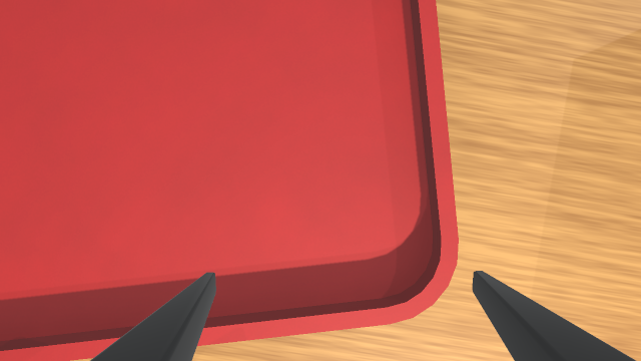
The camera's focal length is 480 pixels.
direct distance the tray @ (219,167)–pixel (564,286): 0.171 m
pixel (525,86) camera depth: 0.224 m
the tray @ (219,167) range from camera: 0.219 m
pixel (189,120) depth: 0.218 m
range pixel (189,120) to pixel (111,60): 0.044 m
